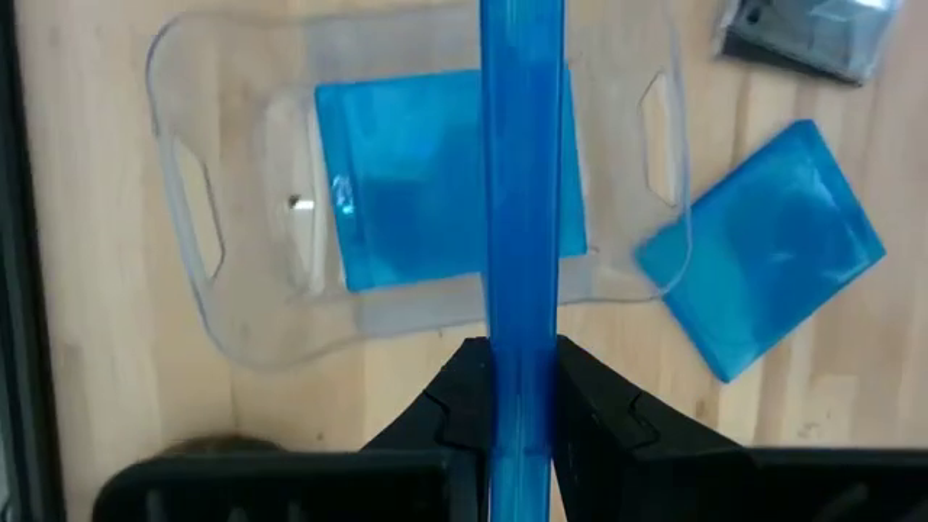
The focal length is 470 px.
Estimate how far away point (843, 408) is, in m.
0.402
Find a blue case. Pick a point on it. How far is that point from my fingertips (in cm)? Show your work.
Where the fingertips would meet: pixel (511, 348), depth ≈ 11.0 cm
Blue case: pixel (788, 244), depth ≈ 36.5 cm
Ahead = object depth − fingertip depth = 36.5 − 11.0 = 25.5 cm
Right of the fingertips ≈ 24.1 cm
Down from the fingertips ≈ -3.6 cm
Distance = √(ahead² + right² + down²) = √(25.5² + 24.1² + (-3.6)²) = 35.3 cm
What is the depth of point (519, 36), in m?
0.079
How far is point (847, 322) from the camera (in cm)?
39.2
